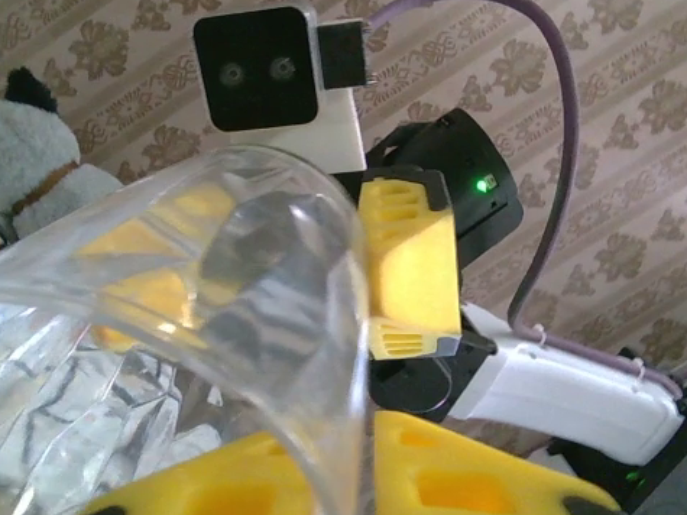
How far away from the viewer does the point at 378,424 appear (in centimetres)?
8.6

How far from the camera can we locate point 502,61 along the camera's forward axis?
0.668 m

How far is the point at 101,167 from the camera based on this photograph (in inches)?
26.05

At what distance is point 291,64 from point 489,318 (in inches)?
8.94

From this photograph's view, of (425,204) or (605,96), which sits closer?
(425,204)

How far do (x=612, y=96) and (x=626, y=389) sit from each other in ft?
1.441

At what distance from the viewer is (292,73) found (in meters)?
0.195

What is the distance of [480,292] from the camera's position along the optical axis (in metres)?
0.743

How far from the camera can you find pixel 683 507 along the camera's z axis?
0.428m

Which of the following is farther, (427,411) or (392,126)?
(392,126)

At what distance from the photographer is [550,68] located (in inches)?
26.50

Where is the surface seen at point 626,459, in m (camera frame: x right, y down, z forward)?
(0.208, 0.148, 0.421)

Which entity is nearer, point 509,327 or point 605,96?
point 509,327

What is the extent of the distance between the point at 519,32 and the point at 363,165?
0.542 metres

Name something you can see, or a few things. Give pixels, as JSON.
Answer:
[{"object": "glass", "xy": [84, 363]}]

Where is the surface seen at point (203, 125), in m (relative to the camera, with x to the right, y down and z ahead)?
(-0.166, -0.157, 0.658)

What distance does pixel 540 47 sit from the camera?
2.184 ft

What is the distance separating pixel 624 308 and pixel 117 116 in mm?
693
